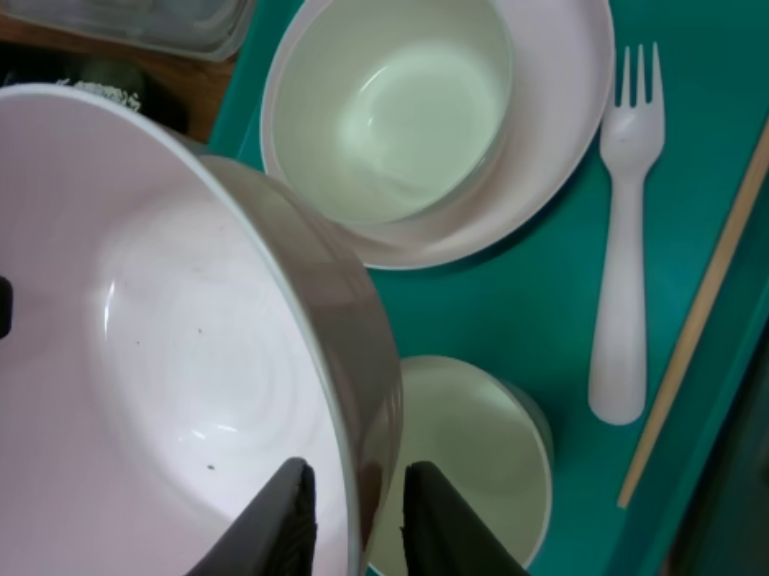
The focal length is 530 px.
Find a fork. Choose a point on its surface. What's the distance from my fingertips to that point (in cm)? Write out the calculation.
Where the fingertips would meet: at (356, 488), depth ≈ 9.5 cm
Fork: at (633, 123), depth ≈ 22.6 cm
Ahead = object depth − fingertip depth = 22.6 − 9.5 = 13.1 cm
Right of the fingertips ≈ 11.8 cm
Down from the fingertips ≈ -10.7 cm
Total distance = √(ahead² + right² + down²) = √(13.1² + 11.8² + (-10.7)²) = 20.6 cm
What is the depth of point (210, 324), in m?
0.129
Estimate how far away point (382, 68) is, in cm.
28.3
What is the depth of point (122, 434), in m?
0.144
